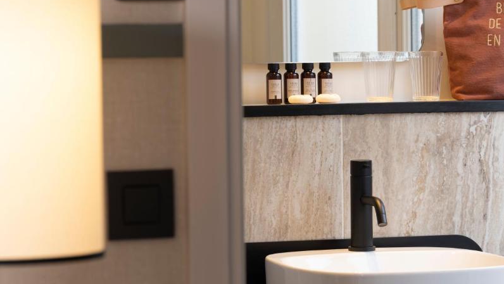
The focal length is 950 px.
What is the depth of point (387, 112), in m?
1.850
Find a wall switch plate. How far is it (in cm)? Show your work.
Pixel: (140, 204)
Edges: (131, 238), (150, 170)
Size in the image = √((150 - 131)² + (238 - 170)²) = 71 px
Actual size ≈ 8.3 cm
Distance from the camera = focal length · actual size / size in the image = 950 · 8.3 / 71 = 111.1 cm
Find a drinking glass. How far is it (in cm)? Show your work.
Pixel: (425, 75)
Edges: (425, 51), (426, 101)
Size in the image = √((426 - 425)² + (101 - 51)²) = 50 px
Actual size ≈ 9.8 cm
Distance from the camera = focal length · actual size / size in the image = 950 · 9.8 / 50 = 186.2 cm
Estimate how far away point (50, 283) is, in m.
1.112
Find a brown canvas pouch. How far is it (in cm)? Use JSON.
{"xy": [503, 37], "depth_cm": 189.9}
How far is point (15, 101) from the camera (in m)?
1.075
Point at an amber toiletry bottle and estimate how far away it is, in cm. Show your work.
Pixel: (273, 85)
Edges: (272, 64), (275, 103)
Size in the image = √((275 - 272)² + (103 - 64)²) = 39 px
Actual size ≈ 7.7 cm
Distance from the camera = focal length · actual size / size in the image = 950 · 7.7 / 39 = 187.6 cm
